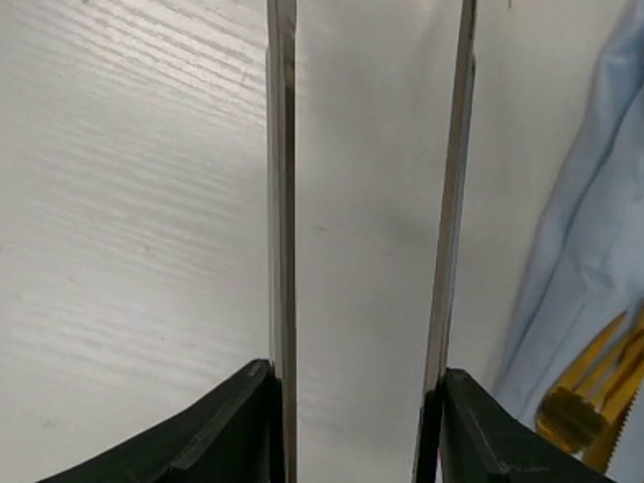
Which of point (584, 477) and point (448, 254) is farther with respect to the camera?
point (448, 254)

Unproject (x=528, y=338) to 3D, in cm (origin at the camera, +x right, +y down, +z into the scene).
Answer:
(7.5, 3.5, 22.7)

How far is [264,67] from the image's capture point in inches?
8.51

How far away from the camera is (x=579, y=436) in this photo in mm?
231

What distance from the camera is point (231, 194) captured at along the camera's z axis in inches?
8.88

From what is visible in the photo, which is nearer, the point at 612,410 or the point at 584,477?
the point at 584,477

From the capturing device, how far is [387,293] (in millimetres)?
232

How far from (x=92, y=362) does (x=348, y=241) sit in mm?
104

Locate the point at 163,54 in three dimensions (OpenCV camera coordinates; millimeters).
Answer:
(-50, -59, 216)

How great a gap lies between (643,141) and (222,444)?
167 mm

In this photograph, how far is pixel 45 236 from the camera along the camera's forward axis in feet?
0.754

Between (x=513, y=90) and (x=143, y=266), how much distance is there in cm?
14.0

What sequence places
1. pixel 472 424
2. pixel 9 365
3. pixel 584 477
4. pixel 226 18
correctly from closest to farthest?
pixel 584 477 < pixel 472 424 < pixel 226 18 < pixel 9 365

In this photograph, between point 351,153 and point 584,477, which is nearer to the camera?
point 584,477

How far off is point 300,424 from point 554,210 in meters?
0.123

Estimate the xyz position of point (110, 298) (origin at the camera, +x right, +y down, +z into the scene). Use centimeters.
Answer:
(-7.4, 2.1, 23.4)

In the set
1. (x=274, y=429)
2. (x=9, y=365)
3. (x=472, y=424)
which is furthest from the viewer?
(x=9, y=365)

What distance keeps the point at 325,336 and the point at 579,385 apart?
0.097m

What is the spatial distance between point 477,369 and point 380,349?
0.038 m

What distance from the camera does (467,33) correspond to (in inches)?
8.35

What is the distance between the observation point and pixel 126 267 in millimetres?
232

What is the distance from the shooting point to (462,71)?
215 mm

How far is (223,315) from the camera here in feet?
0.770
